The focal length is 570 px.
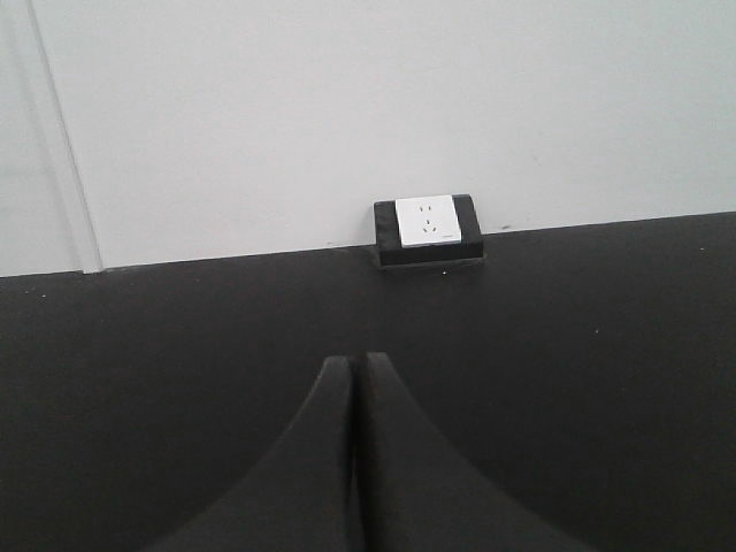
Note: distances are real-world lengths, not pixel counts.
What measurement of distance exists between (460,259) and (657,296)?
0.802 feet

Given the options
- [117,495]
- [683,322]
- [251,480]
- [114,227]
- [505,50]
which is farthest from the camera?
[114,227]

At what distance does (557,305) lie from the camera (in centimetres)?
64.6

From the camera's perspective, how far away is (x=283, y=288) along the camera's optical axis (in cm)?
74.6

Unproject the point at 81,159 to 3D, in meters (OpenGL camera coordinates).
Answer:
(-0.386, 0.129, -0.802)

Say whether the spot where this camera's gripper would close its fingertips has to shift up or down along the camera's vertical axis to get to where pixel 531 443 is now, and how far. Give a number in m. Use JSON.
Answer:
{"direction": "down", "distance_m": 0.121}

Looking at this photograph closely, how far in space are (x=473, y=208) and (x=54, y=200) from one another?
60.7 centimetres

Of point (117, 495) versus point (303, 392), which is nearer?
point (117, 495)

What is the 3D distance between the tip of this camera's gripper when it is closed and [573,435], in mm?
387

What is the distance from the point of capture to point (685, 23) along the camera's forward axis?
2.508 ft

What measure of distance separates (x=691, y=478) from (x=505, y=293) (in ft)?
1.013

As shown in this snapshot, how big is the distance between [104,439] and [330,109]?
50.6cm

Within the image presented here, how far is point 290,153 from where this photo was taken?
32.08 inches

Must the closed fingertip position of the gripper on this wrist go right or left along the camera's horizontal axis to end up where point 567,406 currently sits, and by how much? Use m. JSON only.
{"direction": "right", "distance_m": 0.180}

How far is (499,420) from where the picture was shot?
18.56 inches

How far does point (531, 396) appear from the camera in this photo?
1.631 ft

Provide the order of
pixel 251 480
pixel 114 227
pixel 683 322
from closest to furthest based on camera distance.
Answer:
pixel 251 480 → pixel 683 322 → pixel 114 227

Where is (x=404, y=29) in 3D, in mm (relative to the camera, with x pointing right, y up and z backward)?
(66, 295, -755)

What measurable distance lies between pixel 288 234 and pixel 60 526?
0.519 m

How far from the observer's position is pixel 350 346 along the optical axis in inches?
23.67

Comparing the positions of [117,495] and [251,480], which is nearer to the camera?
[251,480]

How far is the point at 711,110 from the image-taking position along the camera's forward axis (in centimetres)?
81.5

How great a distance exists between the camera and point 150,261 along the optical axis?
0.866 metres

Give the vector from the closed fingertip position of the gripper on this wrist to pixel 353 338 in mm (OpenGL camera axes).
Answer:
(-1, -66, -495)

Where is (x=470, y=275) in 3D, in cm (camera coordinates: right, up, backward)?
(15.2, -3.3, -73.8)

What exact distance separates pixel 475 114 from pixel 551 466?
0.522 m

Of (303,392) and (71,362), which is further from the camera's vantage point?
(71,362)
